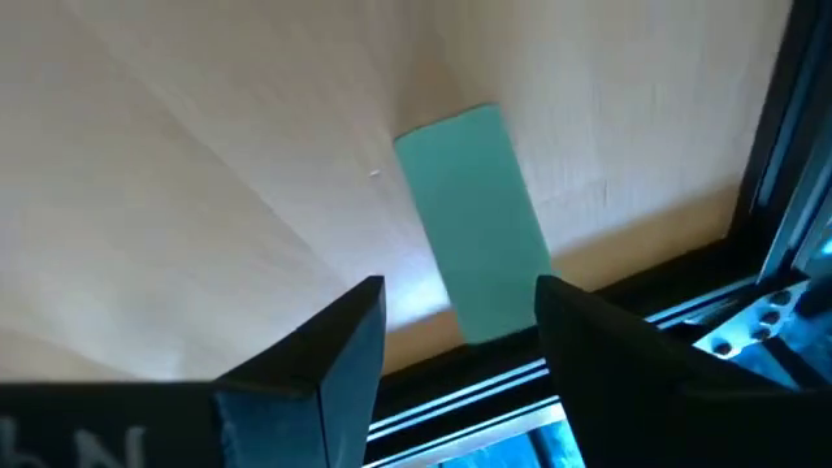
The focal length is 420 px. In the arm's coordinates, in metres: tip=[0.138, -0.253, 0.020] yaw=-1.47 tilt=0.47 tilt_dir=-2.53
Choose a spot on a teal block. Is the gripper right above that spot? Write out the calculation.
Teal block: pixel (475, 265)
Going straight down, the gripper lands at: (451, 296)
Error right in the picture ≈ 0.008 m
Error up in the picture ≈ 0.006 m
Picture right, in the arm's axes = (cos(yaw), sin(yaw)) = (cos(-1.47), sin(-1.47)) = (0.101, -0.995)
Picture up, in the arm's axes = (-sin(yaw), cos(yaw)) = (0.995, 0.101)
Move = error right * picture right + error up * picture up = 0.008 * (0.101, -0.995) + 0.006 * (0.995, 0.101) = (0.007, -0.007) m
New position = tip + move = (0.138, -0.253) + (0.007, -0.007) = (0.145, -0.260) m
Length of the move = sqrt(0.007^2 + (-0.007)^2) = 0.010 m
Lined up (within 0.02 m)? 0.010 < 0.02, so yes
